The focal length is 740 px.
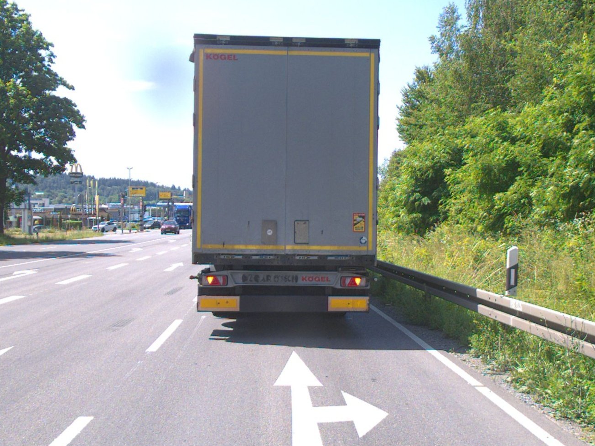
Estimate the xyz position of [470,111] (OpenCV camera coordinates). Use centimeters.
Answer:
(890, -546, 3796)

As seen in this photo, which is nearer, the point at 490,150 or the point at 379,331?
the point at 379,331

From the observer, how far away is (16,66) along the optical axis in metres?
54.8

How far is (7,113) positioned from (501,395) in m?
52.5

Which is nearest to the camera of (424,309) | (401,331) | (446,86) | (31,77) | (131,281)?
(401,331)

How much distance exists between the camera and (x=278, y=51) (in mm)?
10034

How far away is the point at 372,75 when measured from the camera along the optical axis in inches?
401

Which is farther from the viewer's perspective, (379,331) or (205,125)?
(379,331)

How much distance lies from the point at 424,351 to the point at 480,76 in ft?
101

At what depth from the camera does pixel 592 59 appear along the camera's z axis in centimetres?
1806

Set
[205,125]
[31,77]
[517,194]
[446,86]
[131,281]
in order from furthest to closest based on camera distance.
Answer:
[31,77] → [446,86] → [517,194] → [131,281] → [205,125]

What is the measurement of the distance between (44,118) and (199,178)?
48.6 metres

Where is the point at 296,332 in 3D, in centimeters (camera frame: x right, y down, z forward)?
(-2, 152, 1068)

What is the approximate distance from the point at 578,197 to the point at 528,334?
10339mm

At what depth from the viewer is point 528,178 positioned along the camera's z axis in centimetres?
2145

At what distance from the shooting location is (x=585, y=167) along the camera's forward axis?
16833mm

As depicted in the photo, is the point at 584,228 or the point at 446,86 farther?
the point at 446,86

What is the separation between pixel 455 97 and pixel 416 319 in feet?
93.1

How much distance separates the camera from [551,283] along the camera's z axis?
575 inches

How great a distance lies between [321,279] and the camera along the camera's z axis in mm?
10337

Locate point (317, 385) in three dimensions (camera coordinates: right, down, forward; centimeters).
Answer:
(20, 154, 729)

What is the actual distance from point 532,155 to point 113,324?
15.0 m

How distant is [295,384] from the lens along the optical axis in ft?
23.3
